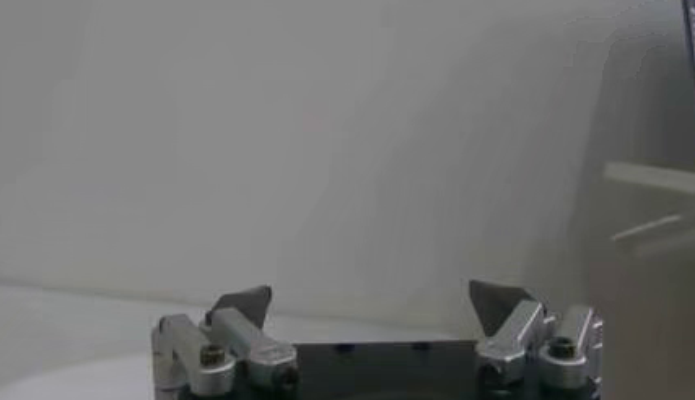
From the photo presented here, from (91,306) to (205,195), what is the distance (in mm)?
140

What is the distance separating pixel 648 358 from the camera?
2.254ft

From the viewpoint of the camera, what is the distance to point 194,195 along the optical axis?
0.523 m

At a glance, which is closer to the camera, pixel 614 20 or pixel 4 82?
pixel 4 82

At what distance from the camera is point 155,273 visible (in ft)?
1.723

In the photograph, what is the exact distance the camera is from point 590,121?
2.031ft

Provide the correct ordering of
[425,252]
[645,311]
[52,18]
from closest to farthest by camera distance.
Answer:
[52,18]
[425,252]
[645,311]

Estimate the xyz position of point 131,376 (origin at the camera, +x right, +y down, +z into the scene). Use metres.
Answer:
(-0.137, 0.112, 0.346)

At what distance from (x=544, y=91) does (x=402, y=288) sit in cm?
27.3

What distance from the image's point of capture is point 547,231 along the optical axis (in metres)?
0.627

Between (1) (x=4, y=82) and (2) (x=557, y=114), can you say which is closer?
(1) (x=4, y=82)

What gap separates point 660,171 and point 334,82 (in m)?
0.318

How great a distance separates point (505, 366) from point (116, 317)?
0.412m

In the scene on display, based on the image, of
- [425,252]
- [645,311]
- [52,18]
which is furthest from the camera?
[645,311]

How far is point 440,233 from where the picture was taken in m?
0.592

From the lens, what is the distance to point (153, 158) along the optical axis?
508 millimetres

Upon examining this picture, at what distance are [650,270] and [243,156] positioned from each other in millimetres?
525

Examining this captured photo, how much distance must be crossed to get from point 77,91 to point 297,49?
204 mm

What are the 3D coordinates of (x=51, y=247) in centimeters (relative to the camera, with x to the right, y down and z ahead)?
(-27.3, 4.4, 49.9)

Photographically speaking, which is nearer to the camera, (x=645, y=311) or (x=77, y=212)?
(x=77, y=212)

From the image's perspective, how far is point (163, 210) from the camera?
51.8 cm

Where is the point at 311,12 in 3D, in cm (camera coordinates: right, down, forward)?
(-3.5, -18.4, 51.9)

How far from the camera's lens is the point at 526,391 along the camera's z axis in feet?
0.472
